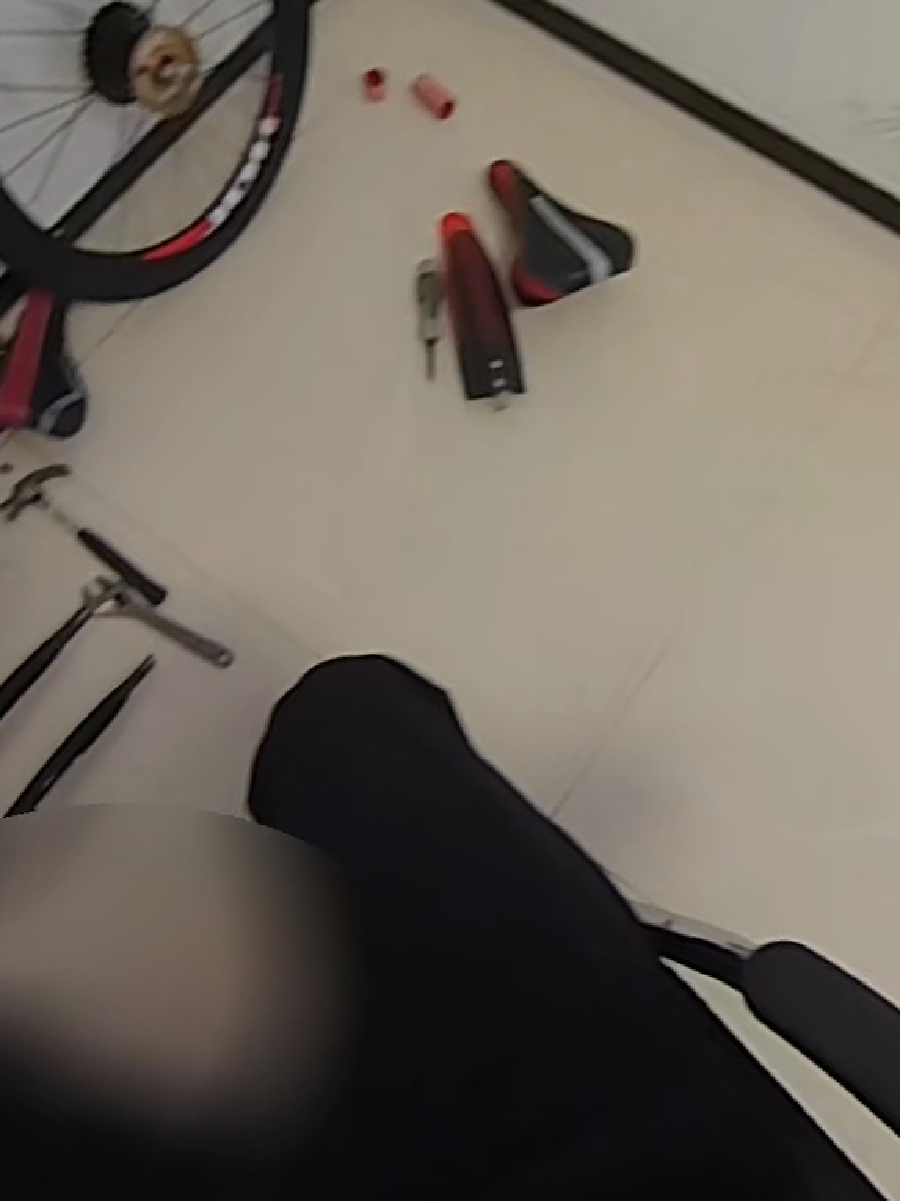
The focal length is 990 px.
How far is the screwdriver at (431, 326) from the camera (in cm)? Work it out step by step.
Opposite edges: (429, 259), (428, 380)
True size across the view ≈ 15.7 cm
Size in the image = √((429 - 428)² + (380 - 259)²) = 121 px
Depth = focal length · true size / size in the image = 990 · 15.7 / 121 = 128.5 cm
